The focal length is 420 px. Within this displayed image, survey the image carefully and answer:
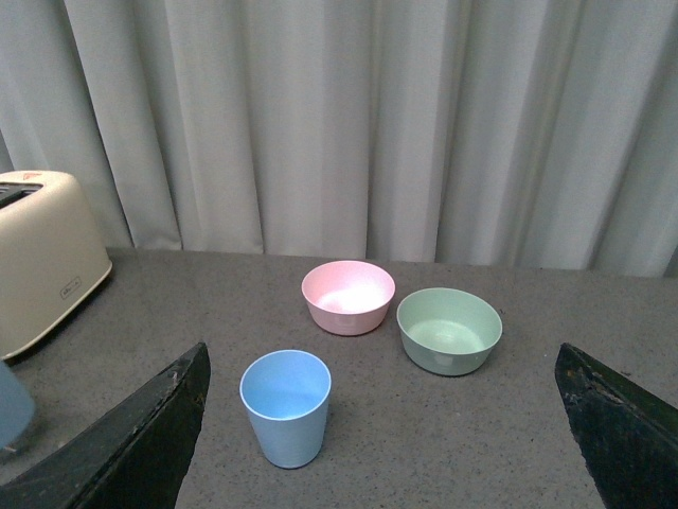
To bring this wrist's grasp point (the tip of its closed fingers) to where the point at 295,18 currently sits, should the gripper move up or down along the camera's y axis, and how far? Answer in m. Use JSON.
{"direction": "up", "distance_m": 0.321}

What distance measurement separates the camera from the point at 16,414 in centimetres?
37.4

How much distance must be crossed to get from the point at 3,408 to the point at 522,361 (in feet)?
1.710

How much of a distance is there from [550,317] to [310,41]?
0.475 m

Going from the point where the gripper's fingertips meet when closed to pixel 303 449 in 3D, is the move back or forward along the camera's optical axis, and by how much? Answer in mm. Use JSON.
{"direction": "forward", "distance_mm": 257}

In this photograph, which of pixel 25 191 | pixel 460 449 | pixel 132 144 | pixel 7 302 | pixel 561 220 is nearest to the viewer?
pixel 460 449

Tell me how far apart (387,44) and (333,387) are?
1.443ft

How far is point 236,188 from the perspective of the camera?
641 mm

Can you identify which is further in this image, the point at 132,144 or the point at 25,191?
the point at 132,144

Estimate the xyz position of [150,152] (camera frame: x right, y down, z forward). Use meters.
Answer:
(-0.280, -0.159, 0.622)

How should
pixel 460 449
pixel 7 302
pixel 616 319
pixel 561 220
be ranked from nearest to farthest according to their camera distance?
1. pixel 460 449
2. pixel 7 302
3. pixel 616 319
4. pixel 561 220

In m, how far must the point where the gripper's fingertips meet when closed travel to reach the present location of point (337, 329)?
0.424

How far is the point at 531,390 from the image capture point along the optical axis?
0.453 metres

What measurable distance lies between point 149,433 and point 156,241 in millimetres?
706

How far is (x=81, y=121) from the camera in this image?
605mm

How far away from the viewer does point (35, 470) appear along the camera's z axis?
0.204ft

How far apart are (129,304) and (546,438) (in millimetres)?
537

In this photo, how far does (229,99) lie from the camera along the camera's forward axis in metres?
0.568

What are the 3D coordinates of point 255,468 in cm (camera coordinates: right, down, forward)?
(-7.5, 18.7, 37.6)

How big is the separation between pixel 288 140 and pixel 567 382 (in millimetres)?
563

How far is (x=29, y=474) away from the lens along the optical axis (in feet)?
0.201

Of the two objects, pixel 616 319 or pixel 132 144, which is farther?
pixel 132 144

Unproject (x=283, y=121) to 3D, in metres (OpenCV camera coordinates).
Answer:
(-0.080, -0.195, 0.595)

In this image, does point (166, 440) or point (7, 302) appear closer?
point (166, 440)

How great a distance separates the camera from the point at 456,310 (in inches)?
21.04

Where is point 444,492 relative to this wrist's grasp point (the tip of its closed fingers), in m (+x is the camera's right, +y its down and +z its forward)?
(0.081, 0.175, 0.255)

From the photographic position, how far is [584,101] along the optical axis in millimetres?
578
